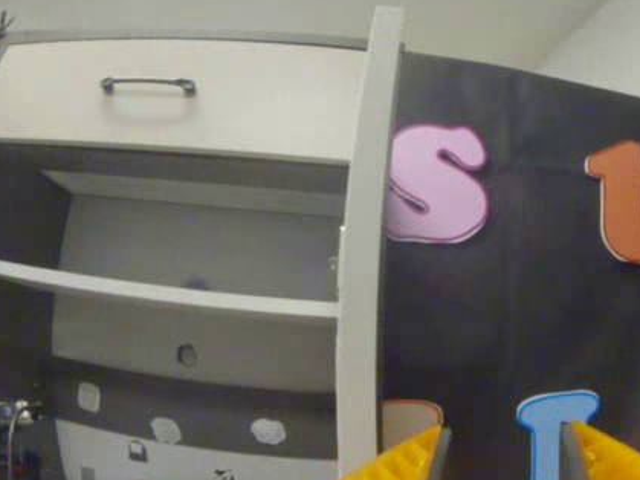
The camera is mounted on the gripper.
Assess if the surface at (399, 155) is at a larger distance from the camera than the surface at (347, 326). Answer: yes
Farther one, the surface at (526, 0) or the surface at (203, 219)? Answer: Of the surface at (526, 0) and the surface at (203, 219), the one with the larger depth is the surface at (526, 0).
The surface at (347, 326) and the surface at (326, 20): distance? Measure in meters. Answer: In the real scene, the surface at (347, 326) and the surface at (326, 20) are separated by 2.746m, point to point.
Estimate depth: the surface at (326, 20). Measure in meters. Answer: The camera's distance to the surface at (326, 20) comes out to 2.543m.
